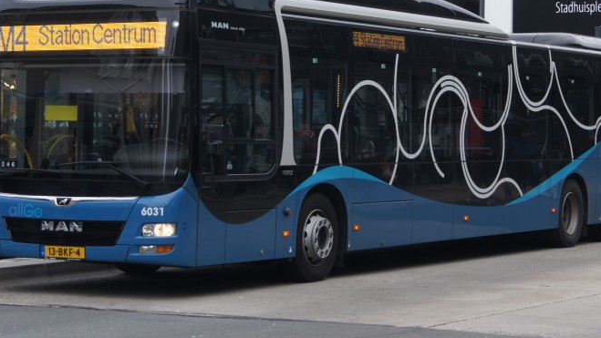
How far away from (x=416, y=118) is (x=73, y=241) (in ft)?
15.8

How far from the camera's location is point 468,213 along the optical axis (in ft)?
54.7

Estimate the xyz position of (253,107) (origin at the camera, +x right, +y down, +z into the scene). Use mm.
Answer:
(-465, -612, 13173)

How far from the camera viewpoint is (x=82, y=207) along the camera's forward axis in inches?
496

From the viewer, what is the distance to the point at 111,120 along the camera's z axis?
495 inches

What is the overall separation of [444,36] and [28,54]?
5509 mm

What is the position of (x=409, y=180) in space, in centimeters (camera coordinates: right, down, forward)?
(129, 14, 1552)

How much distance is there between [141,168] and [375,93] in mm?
3517

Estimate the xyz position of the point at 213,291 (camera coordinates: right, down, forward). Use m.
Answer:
(-0.89, 1.27, 13.63)

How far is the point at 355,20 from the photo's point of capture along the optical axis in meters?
14.7

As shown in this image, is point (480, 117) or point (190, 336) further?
point (480, 117)

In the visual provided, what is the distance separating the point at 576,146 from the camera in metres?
19.2

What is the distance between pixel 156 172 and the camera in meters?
12.4

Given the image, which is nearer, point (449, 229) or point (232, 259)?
point (232, 259)

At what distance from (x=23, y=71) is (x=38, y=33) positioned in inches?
16.3

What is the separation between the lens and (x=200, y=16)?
41.2 ft

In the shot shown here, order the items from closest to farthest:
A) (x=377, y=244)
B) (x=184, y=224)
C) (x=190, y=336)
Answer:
(x=190, y=336) < (x=184, y=224) < (x=377, y=244)

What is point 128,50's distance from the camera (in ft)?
41.3

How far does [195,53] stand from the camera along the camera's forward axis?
12.5 m

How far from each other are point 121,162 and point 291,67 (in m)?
2.21

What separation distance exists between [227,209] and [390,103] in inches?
125

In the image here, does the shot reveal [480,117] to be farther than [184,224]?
Yes

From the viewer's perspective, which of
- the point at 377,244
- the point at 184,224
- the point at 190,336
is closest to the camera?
the point at 190,336
